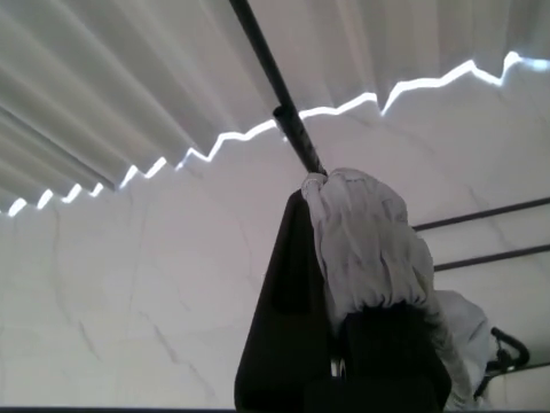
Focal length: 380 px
Camera distance of the spot at (x=432, y=166), in feet? 4.1
What's the z-distance of the spot at (x=165, y=339) from the camera, in feet? 4.4
How much distance separates the camera from the spot at (x=449, y=124), in feet? 4.3
Please determine how far apart the spot at (x=272, y=199) and the spot at (x=449, y=124) are. (Unit: feet) 2.3
If you measured straight from the spot at (x=379, y=141) to the spot at (x=72, y=203) with a ruler, what would you get, in feet? 4.9
